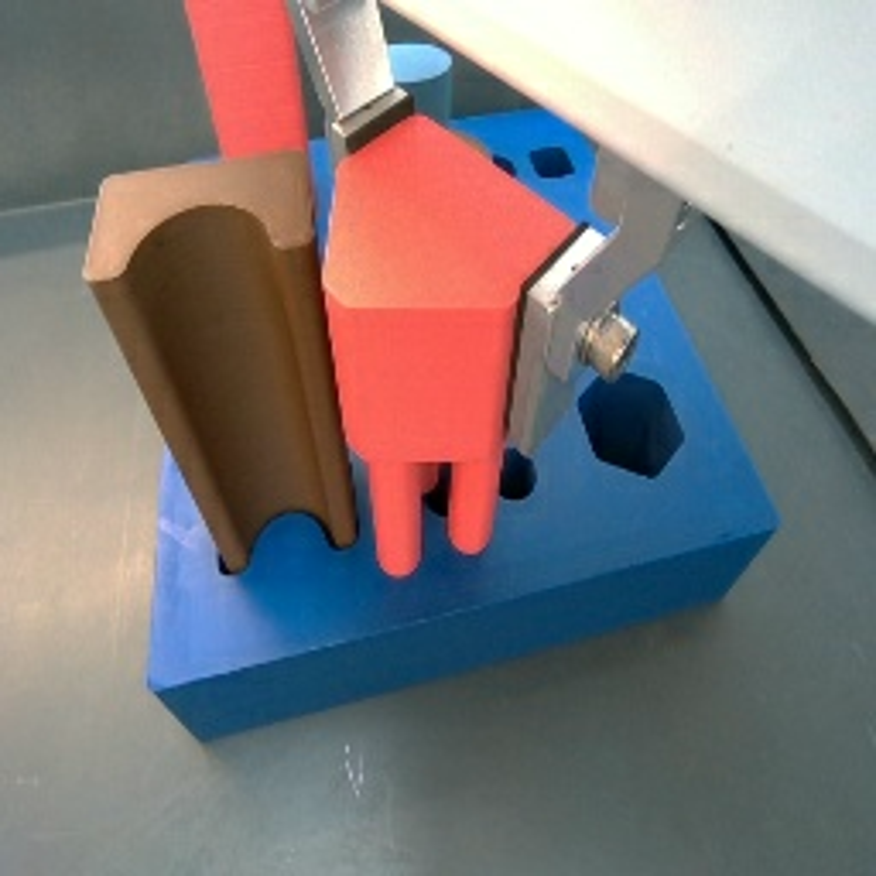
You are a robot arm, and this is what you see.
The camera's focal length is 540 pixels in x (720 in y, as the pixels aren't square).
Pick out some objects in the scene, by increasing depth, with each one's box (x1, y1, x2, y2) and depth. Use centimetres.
- red plastic block: [325, 116, 571, 575]; 11.2 cm
- brown U-shaped block: [82, 154, 356, 571]; 13.0 cm
- blue block with holes: [147, 110, 777, 739]; 20.4 cm
- red plastic block: [185, 0, 308, 157]; 22.5 cm
- light blue cylinder: [390, 44, 452, 123]; 25.0 cm

